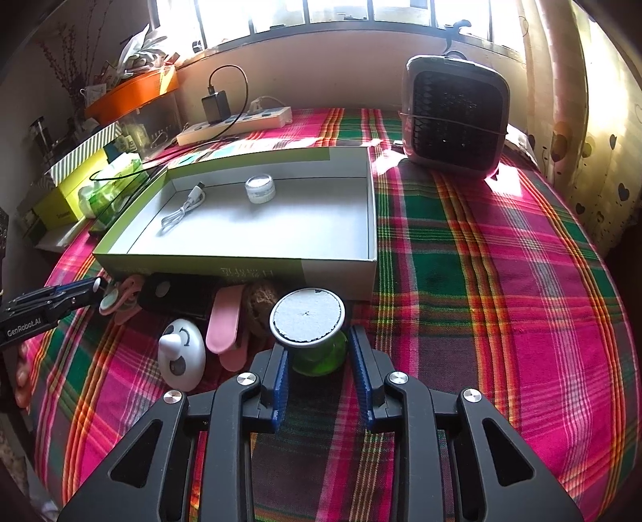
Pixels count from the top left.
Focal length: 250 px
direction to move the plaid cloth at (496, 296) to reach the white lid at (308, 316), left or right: left
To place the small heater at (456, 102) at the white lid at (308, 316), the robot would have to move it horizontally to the left in the image.
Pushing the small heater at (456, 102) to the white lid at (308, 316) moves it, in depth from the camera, closer
